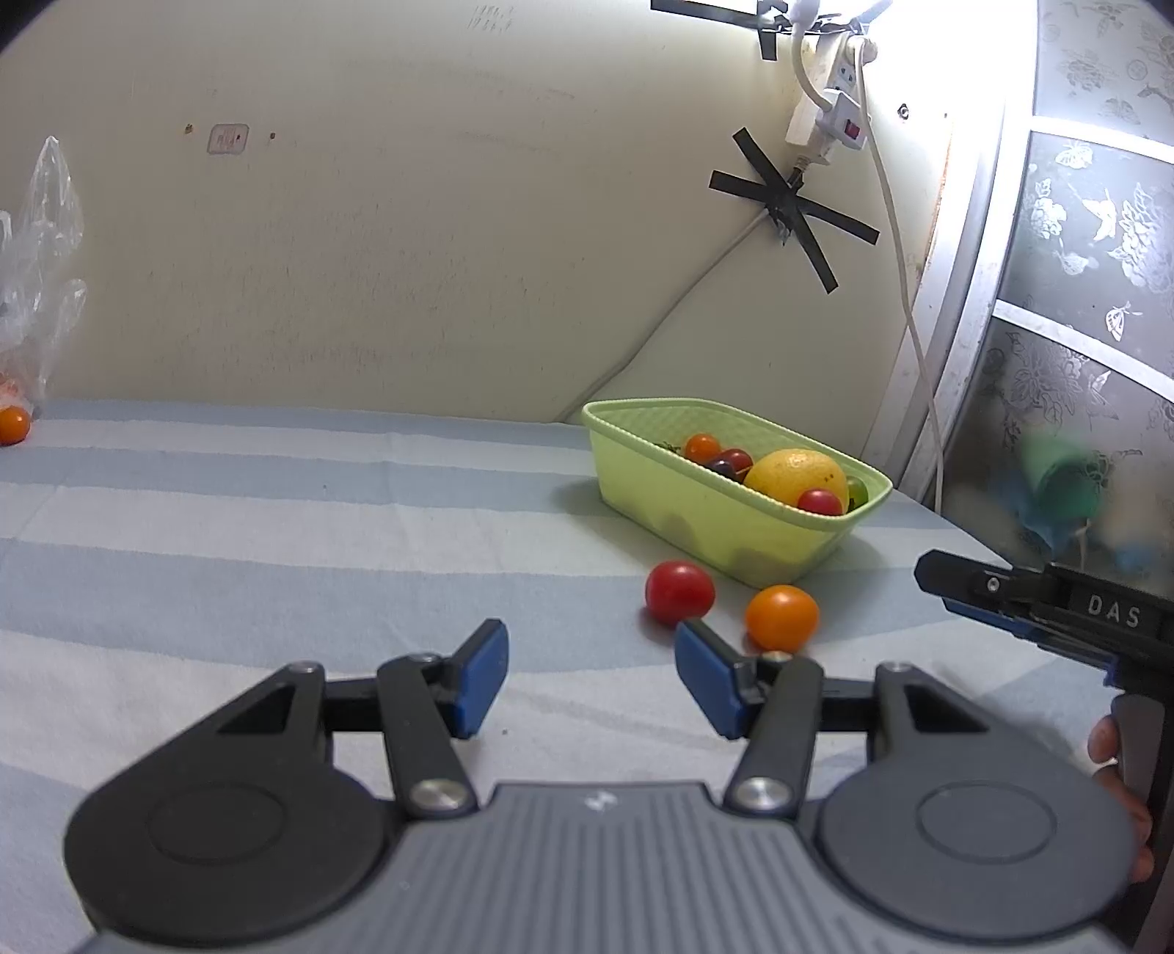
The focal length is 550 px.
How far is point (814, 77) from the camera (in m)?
0.360
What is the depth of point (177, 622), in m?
0.155
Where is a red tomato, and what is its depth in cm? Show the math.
Pixel: (679, 591)
Edges: (644, 603), (711, 579)
Apparent size = sqrt((711 - 644)^2 + (603 - 579)^2) = 71 px
True size: about 2.9 cm
Distance = focal length * true size / apparent size = 550 * 2.9 / 71 = 22.5 cm
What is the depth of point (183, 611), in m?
0.161
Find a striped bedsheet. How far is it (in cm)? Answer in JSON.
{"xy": [294, 529], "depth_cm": 22.9}
